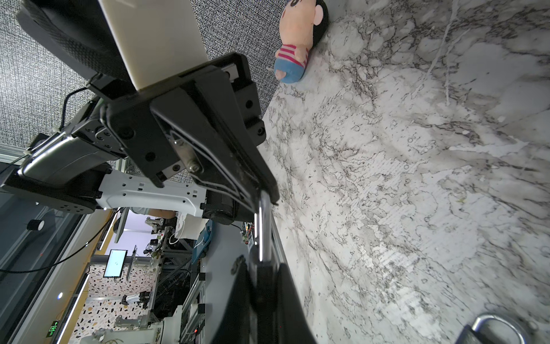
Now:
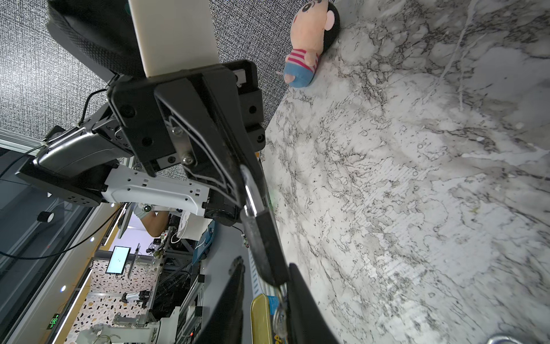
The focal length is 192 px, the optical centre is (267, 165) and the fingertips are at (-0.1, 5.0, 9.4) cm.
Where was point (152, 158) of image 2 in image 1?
[158, 170]
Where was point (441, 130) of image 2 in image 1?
[429, 124]
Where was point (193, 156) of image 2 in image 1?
[199, 163]
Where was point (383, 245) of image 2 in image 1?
[378, 236]
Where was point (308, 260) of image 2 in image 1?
[307, 254]
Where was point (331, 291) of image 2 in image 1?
[330, 282]
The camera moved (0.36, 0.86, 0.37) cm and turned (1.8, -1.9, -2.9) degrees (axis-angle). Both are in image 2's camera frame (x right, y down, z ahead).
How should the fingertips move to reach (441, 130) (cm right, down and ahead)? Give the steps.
In image 1: (429, 124)
Lens distortion: small
With the camera's turn undone = (429, 124) rotated by (-1.8, 1.9, 2.9) degrees = (441, 138)
Shift in y = 138 − 130 = 8 px, too small to triangulate
Depth ≈ 20.6 cm
Right of the camera ≈ 18.7 cm
Down from the camera ≈ -3.5 cm
From the fingertips = (right, down, depth) − fingertips = (18.7, -3.5, 20.6) − (-0.1, 5.0, 9.4) = (18.8, -8.5, 11.2) cm
Would the fingertips close on that exact spot? no
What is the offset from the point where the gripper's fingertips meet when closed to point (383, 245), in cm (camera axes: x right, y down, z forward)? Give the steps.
In image 1: (378, 236)
Lens distortion: small
With the camera's turn undone = (378, 236) rotated by (-1.8, 1.9, 2.9) degrees = (384, 250)
Shift in y = 250 − 245 = 5 px, too small to triangulate
Depth ≈ 22.3 cm
Right of the camera ≈ 13.6 cm
Down from the camera ≈ 8.8 cm
From the fingertips = (right, down, depth) − fingertips = (13.6, 8.8, 22.3) − (-0.1, 5.0, 9.4) = (13.7, 3.8, 12.9) cm
Would the fingertips close on that exact spot? no
